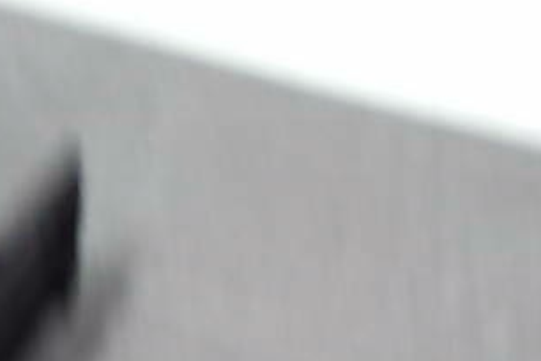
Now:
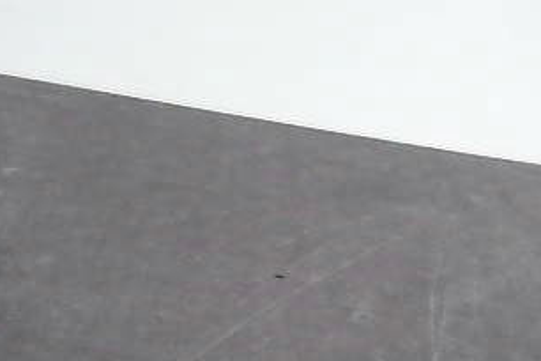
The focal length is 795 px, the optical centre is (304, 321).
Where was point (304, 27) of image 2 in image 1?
[465, 14]
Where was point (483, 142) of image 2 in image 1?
out of view
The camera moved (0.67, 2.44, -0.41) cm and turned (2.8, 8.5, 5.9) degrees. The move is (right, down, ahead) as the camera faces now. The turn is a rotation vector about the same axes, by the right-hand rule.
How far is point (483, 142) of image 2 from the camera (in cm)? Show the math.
In image 1: out of view, so can't triangulate
Depth by eye: about 72.2 cm
